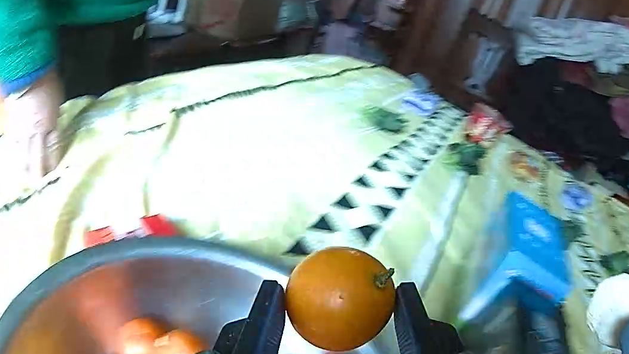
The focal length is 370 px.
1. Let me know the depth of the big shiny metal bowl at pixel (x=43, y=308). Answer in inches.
Measured from the camera, the big shiny metal bowl at pixel (x=43, y=308) is 6.6 in away.
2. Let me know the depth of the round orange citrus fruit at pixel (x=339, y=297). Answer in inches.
Measured from the camera, the round orange citrus fruit at pixel (x=339, y=297) is 4.3 in away.
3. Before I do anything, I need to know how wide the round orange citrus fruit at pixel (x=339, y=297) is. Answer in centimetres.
The width across the round orange citrus fruit at pixel (x=339, y=297) works out to 3.6 cm.
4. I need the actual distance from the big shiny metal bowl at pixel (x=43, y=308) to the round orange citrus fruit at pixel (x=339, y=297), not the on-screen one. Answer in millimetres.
Going straight from the big shiny metal bowl at pixel (x=43, y=308) to the round orange citrus fruit at pixel (x=339, y=297) covers 204 mm.
